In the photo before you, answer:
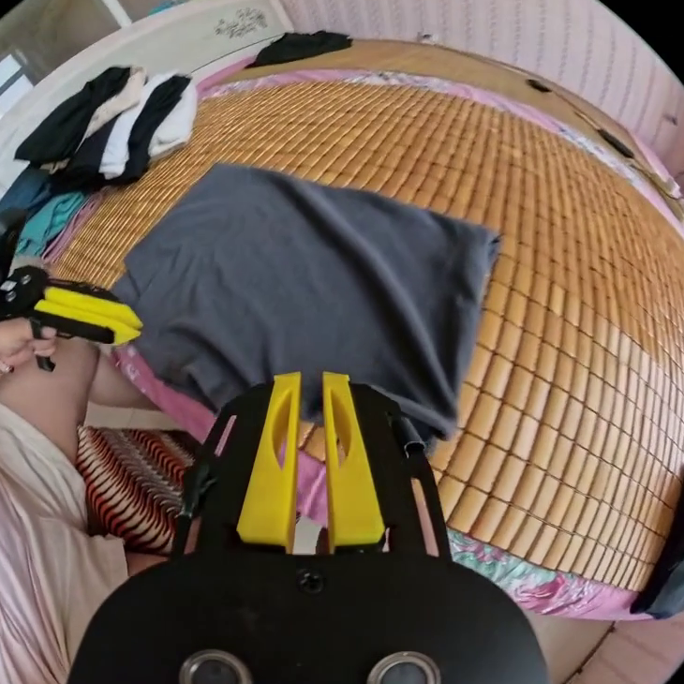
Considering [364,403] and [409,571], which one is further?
[364,403]

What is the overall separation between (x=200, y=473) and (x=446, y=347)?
236 millimetres

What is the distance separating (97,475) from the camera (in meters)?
0.236

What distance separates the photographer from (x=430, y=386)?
23.7 centimetres

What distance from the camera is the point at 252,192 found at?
37.1cm

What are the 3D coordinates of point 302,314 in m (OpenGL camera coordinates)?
(-0.042, 0.030, -0.280)

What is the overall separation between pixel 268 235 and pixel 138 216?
14.07 inches

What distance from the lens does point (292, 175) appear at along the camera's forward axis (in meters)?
0.386

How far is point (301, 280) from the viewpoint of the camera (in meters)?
0.297

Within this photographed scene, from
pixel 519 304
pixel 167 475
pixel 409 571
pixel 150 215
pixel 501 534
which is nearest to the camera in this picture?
pixel 409 571

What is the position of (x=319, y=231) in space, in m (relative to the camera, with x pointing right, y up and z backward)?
(-0.026, 0.140, -0.323)

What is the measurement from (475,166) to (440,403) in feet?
1.306

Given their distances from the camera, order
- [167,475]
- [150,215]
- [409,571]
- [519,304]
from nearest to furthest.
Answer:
1. [409,571]
2. [519,304]
3. [167,475]
4. [150,215]

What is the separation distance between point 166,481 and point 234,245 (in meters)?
0.365

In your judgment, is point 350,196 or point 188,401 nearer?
point 188,401

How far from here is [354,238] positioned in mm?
311

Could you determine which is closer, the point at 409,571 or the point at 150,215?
the point at 409,571

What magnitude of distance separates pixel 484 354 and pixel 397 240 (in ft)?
0.530

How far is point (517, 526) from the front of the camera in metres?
0.182

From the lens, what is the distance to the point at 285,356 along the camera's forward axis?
264 millimetres

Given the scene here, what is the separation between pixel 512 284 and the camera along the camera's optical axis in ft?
0.892

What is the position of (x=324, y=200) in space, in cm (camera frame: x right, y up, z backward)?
(-2.0, 19.9, -34.9)

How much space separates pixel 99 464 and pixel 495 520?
50.1 centimetres
